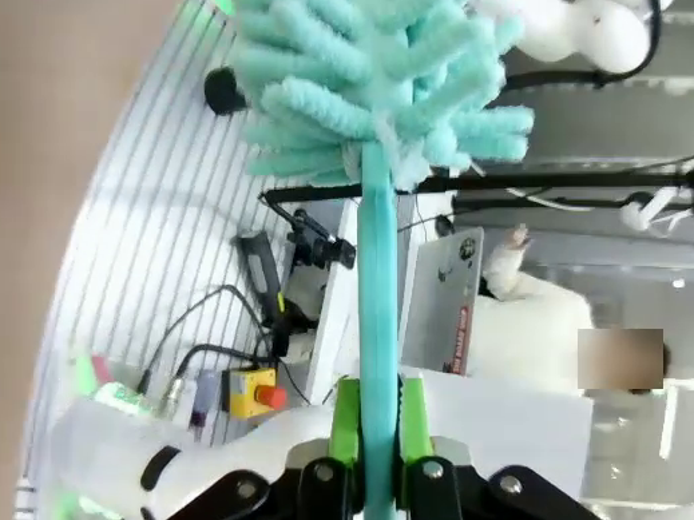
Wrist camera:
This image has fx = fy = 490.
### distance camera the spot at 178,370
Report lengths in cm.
roughly 62.2 cm

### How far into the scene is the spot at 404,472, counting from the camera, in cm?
roughly 10.8 cm

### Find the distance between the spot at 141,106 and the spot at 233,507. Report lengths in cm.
roughly 66.0 cm

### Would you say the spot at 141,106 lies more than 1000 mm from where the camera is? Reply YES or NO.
NO

